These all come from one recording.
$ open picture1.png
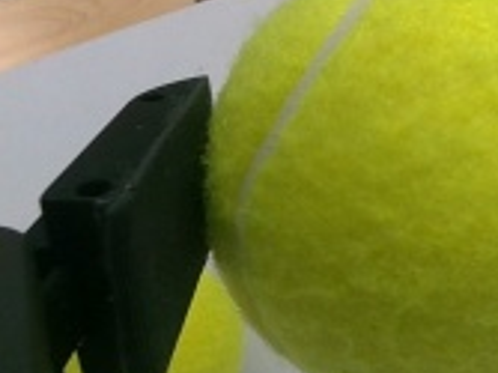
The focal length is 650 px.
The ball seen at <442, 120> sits 76 mm from the camera.
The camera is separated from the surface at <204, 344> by 213 mm.
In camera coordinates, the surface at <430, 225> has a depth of 76 mm.
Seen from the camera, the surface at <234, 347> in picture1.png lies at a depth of 223 mm.
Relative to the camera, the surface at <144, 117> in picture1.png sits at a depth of 100 mm.
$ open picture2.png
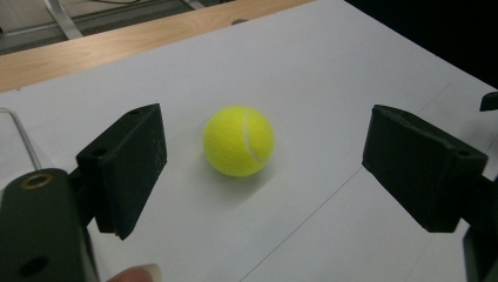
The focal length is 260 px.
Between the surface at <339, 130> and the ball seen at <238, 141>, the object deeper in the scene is the surface at <339, 130>.
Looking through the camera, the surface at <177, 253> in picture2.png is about 205 mm away.
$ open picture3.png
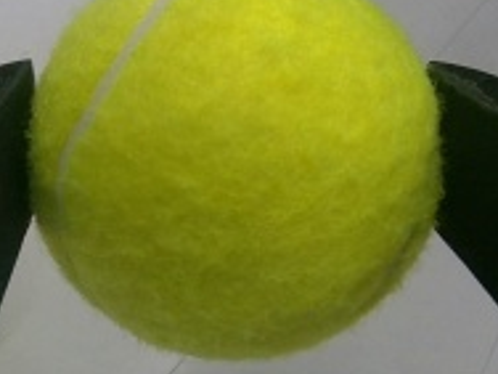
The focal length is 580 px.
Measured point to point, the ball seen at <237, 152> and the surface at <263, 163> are 4 mm apart.
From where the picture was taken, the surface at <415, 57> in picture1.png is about 78 mm away.
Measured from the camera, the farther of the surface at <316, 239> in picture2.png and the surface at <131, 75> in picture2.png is the surface at <131, 75> in picture2.png.
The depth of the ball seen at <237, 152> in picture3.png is 79 mm.
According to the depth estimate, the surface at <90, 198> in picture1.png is 80 mm from the camera.
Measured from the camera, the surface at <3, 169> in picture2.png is 222 mm away.
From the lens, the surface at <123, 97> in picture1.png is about 375 mm away.
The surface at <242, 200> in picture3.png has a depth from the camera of 80 mm.
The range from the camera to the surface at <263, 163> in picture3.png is 79 mm.
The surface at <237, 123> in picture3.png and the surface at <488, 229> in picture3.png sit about 46 mm from each other.
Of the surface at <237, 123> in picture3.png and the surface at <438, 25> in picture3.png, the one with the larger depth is the surface at <438, 25> in picture3.png.
